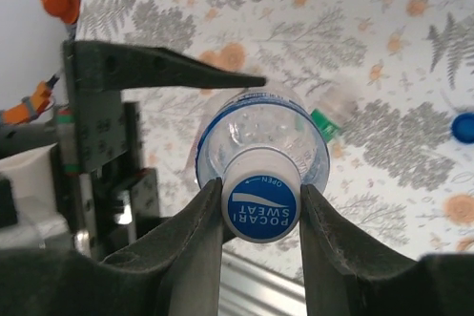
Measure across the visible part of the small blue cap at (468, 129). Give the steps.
Actual span ≈ 3.0 cm
Opposite edges: (468, 113), (468, 143)
Span in the image = 143 - 113 = 30 px
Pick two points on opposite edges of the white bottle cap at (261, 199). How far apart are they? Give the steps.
Actual span ≈ 3.5 cm
Opposite edges: (261, 148), (261, 242)
Span in the image = 242 - 148 = 94 px
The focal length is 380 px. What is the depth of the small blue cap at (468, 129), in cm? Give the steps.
Distance = focal length · actual span / span in the image = 380 · 3.0 / 30 = 38.0 cm
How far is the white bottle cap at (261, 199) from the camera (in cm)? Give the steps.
Distance = focal length · actual span / span in the image = 380 · 3.5 / 94 = 14.1 cm
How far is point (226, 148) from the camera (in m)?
0.167
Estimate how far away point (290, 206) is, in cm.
13.1
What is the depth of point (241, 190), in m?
0.131
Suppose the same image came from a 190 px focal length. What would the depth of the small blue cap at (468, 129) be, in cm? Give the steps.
Distance = focal length · actual span / span in the image = 190 · 3.0 / 30 = 19.0 cm
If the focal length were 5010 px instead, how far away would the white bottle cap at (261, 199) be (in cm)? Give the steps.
Distance = focal length · actual span / span in the image = 5010 · 3.5 / 94 = 186.5 cm
